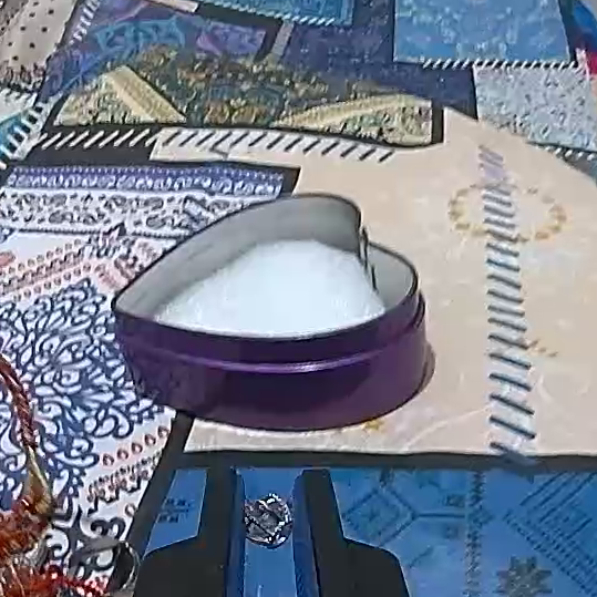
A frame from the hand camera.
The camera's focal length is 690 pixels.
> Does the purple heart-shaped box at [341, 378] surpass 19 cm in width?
no
